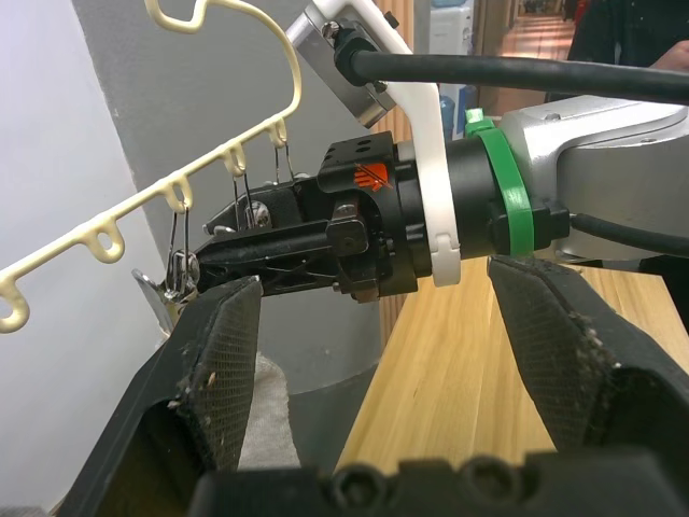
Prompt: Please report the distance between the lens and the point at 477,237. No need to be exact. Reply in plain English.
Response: The depth of the point at 477,237 is 0.15 meters.

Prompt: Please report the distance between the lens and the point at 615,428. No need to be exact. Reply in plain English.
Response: The depth of the point at 615,428 is 0.06 meters.

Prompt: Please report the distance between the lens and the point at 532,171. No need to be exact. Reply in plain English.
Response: The depth of the point at 532,171 is 0.14 meters.

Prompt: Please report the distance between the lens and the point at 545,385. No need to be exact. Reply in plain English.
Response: The depth of the point at 545,385 is 0.08 meters.

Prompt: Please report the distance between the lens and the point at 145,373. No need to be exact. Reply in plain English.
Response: The depth of the point at 145,373 is 0.07 meters.

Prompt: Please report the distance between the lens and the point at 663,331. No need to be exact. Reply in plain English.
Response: The depth of the point at 663,331 is 0.44 meters.

